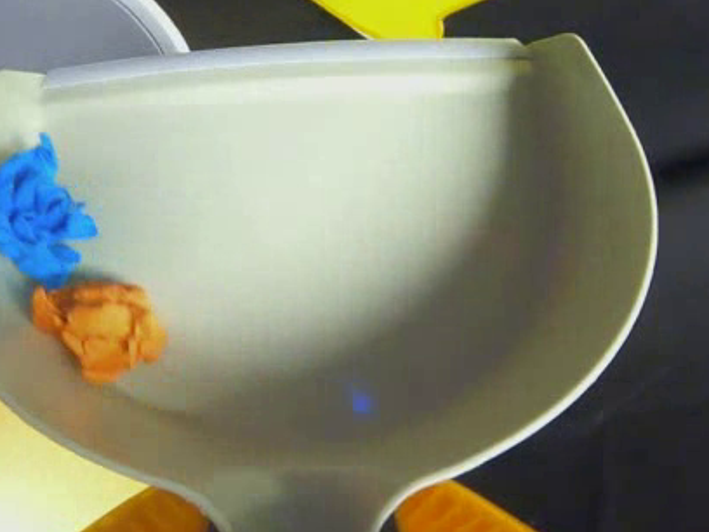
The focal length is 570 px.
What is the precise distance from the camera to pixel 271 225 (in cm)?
16.8

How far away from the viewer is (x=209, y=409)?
0.492 ft

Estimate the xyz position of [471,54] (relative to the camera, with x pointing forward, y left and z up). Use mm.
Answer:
(168, -40, 78)

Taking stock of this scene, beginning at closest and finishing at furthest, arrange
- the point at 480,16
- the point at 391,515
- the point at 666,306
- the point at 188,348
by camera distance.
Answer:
the point at 391,515, the point at 188,348, the point at 480,16, the point at 666,306

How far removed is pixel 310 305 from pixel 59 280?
0.08 meters

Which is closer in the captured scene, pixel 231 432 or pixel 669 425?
pixel 231 432

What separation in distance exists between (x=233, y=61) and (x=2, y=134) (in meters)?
0.08

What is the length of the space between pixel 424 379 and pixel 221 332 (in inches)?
2.39

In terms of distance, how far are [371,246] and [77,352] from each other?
9.5cm

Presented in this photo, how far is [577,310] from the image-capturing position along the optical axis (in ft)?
0.47

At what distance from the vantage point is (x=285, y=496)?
0.11 meters

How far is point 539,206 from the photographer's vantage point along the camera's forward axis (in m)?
0.17

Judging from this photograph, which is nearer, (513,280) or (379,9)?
(513,280)

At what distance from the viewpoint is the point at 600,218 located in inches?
5.90

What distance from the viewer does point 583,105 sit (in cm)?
15.9

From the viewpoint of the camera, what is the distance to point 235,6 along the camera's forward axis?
33.2 cm

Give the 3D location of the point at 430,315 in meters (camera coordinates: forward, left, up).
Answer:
(0.163, -0.022, -0.017)

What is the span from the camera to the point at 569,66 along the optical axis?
0.16 metres

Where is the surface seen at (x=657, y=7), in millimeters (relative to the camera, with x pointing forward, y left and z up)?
(269, -191, 170)

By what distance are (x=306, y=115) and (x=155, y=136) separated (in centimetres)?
5.0

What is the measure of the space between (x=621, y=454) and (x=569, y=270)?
482 mm

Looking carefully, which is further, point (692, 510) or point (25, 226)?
point (692, 510)

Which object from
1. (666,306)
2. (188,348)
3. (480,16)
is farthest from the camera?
(666,306)
